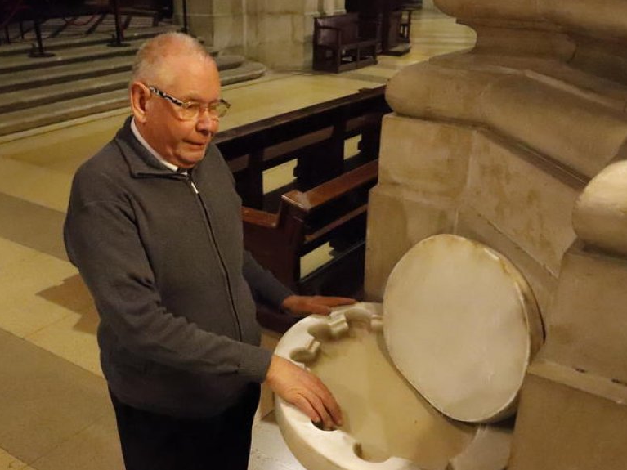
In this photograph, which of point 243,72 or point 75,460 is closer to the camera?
point 75,460

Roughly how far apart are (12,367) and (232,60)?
7959 millimetres

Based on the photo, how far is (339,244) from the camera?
438 centimetres

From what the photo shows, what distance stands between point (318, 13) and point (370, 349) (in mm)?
10314

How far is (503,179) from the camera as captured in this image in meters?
1.73

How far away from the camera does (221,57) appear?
34.2ft

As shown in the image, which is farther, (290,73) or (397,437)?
(290,73)

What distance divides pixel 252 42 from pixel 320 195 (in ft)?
28.1

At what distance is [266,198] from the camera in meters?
5.16

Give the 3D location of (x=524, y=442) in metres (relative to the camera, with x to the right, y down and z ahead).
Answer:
(0.40, 0.39, 1.23)

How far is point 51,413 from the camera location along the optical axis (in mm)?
2791

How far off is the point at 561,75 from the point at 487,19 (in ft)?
1.21

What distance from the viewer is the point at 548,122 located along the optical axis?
60.2 inches

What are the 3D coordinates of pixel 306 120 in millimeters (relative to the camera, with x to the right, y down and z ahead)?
(-50, -779, 4532)

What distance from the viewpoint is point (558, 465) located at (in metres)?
1.21

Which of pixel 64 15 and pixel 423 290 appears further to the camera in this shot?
pixel 64 15

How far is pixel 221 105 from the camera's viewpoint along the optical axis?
150 centimetres

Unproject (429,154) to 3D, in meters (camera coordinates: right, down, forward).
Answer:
(0.34, -0.24, 1.95)

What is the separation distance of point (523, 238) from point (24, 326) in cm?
278

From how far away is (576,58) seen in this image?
186cm

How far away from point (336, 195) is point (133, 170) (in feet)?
5.98

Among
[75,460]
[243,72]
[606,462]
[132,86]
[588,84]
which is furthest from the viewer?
[243,72]

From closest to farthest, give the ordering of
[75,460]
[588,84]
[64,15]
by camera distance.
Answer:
[588,84] → [75,460] → [64,15]
